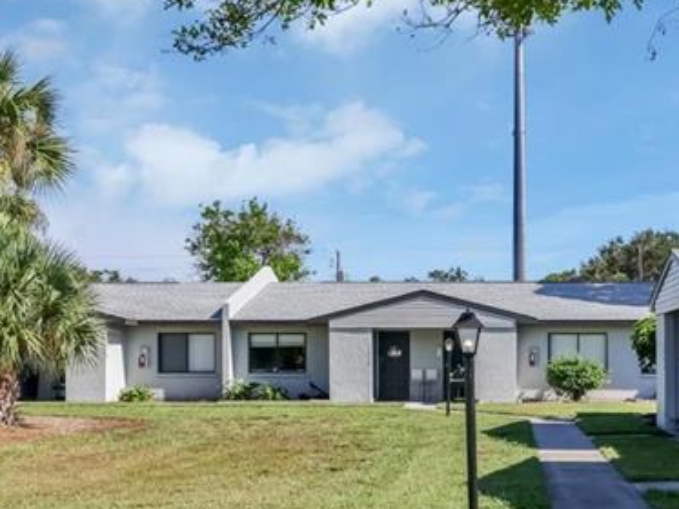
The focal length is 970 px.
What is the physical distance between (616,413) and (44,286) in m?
13.3

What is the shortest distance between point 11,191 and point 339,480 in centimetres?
1403

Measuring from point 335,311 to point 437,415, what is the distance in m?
7.32

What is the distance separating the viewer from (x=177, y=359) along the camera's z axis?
31.4 meters

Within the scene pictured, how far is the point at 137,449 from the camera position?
1635 centimetres

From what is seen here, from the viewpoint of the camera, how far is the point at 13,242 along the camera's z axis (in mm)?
20739

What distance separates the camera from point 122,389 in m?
30.7

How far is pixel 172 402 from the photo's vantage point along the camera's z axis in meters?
30.0

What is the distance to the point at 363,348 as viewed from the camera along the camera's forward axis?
2903cm

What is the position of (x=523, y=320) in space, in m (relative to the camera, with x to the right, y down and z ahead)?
(5.55, 2.03, 28.74)

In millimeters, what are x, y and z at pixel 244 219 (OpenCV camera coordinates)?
(-5634, -1940, 61894)

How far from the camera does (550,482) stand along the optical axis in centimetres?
1155

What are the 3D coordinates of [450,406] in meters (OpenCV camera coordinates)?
(2.88, 3.94, 24.55)

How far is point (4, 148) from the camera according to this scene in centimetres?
1894

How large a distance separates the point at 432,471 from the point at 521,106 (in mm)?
32235

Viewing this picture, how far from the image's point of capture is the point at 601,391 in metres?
28.2
